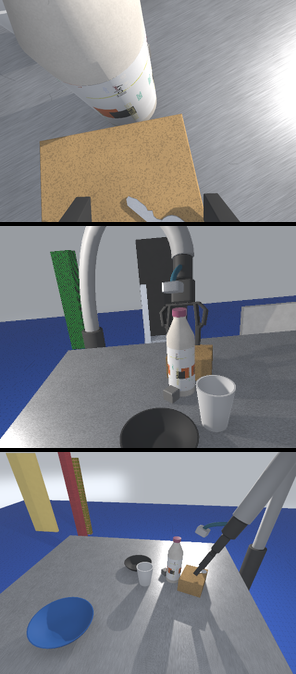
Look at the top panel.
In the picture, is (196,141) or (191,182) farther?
(196,141)

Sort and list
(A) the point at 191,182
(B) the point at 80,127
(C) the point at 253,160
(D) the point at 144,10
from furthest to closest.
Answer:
(D) the point at 144,10 → (B) the point at 80,127 → (C) the point at 253,160 → (A) the point at 191,182

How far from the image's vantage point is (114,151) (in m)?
0.154

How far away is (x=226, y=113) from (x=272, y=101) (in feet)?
0.156

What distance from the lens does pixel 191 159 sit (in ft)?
0.482

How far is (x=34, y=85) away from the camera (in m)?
0.244

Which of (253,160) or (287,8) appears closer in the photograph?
(253,160)

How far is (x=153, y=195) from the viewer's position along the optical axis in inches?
5.62

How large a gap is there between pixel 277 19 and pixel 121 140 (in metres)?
0.223

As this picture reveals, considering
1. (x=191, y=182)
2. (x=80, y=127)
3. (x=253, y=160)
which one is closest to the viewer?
(x=191, y=182)

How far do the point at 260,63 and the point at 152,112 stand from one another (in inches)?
4.98

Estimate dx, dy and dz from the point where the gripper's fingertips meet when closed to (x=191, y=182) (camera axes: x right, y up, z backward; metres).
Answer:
(0.030, 0.012, -0.011)

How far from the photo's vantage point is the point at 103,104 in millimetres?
138

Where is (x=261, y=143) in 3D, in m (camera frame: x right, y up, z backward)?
(0.109, -0.031, -0.203)

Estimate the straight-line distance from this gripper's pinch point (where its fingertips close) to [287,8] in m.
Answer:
0.264

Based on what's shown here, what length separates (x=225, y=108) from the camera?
8.50 inches

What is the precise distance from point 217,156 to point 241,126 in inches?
1.52

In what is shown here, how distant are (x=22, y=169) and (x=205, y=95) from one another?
20.6 cm

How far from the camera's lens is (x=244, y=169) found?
0.650 feet

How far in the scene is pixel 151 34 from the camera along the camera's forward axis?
24.8cm

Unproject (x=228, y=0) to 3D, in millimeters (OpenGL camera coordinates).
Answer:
(96, 132, -251)

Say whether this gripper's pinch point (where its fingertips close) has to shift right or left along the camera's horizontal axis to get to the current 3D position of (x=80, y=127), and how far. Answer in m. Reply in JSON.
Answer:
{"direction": "left", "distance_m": 0.072}

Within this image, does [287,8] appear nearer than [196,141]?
No

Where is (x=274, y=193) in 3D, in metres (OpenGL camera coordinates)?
(0.114, -0.075, -0.190)

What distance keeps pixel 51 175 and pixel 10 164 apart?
4.01 inches

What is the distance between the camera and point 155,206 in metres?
0.141
